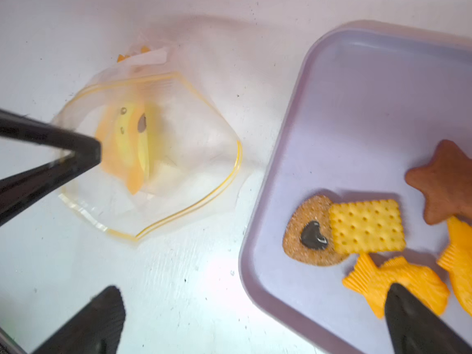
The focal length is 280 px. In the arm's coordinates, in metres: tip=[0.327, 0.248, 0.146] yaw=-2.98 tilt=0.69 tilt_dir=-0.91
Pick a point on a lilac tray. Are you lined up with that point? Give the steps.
Lilac tray: at (388, 92)
Where the gripper would land if lowered straight down: (322, 234)
Error right in the image ≈ 0.053 m
Error up in the image ≈ 0.102 m
Image right, in the arm's axes = (cos(yaw), sin(yaw)) = (cos(-2.98), sin(-2.98)) = (-0.987, -0.161)
Image up, in the arm's axes = (-sin(yaw), cos(yaw)) = (0.161, -0.987)
Move = error right * image right + error up * image up = 0.053 * (-0.987, -0.161) + 0.102 * (0.161, -0.987) = (-0.036, -0.109) m
Goal = tip + move = (0.327, 0.248) + (-0.036, -0.109) = (0.291, 0.139) m
Length of the move = sqrt((-0.036)^2 + (-0.109)^2) = 0.115 m
Lined up (within 0.02 m)? 0.115 >= 0.02, so no
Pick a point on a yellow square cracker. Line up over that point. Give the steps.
Yellow square cracker: at (363, 222)
Where the gripper would land if lowered straight down: (322, 234)
Error right in the image ≈ 0.031 m
Error up in the image ≈ 0.010 m
Image right, in the arm's axes = (cos(yaw), sin(yaw)) = (cos(-2.98), sin(-2.98)) = (-0.987, -0.161)
Image up, in the arm's axes = (-sin(yaw), cos(yaw)) = (0.161, -0.987)
Move = error right * image right + error up * image up = 0.031 * (-0.987, -0.161) + 0.010 * (0.161, -0.987) = (-0.029, -0.015) m
Goal = tip + move = (0.327, 0.248) + (-0.029, -0.015) = (0.298, 0.233) m
Length of the move = sqrt((-0.029)^2 + (-0.015)^2) = 0.033 m
Lined up before moving (within 0.02 m)? 0.033 >= 0.02, so no
